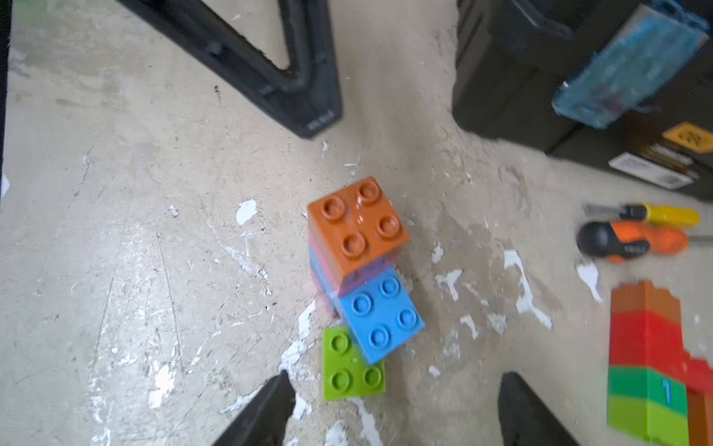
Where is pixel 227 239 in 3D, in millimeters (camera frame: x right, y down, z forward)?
(-81, 9, 220)

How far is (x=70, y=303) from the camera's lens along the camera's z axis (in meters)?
0.198

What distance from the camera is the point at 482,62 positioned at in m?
0.217

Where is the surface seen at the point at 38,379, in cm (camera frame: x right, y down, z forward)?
(-15.8, 7.3, 18.5)

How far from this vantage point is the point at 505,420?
89mm

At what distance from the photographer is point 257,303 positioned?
0.689 ft

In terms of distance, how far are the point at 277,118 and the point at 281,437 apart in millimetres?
82

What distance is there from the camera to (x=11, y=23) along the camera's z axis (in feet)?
0.805

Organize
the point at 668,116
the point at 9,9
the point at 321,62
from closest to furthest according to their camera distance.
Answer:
1. the point at 321,62
2. the point at 668,116
3. the point at 9,9

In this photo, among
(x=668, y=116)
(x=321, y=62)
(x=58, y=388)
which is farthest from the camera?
(x=668, y=116)

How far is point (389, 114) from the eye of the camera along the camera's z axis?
0.271 meters

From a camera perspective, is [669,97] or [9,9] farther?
[9,9]

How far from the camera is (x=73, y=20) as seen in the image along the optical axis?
0.831 feet

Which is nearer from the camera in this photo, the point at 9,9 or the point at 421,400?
the point at 421,400

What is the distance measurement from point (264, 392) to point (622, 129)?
0.958 feet

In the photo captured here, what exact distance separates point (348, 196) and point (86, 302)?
0.546ft

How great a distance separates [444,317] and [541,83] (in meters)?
0.165

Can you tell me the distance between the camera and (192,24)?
0.245ft

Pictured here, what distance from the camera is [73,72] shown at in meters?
0.241

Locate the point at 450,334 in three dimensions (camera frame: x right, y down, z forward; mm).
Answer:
(66, 71, 220)

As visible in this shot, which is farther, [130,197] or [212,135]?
[212,135]

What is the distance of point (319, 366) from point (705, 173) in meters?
0.362

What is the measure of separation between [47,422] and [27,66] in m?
0.208
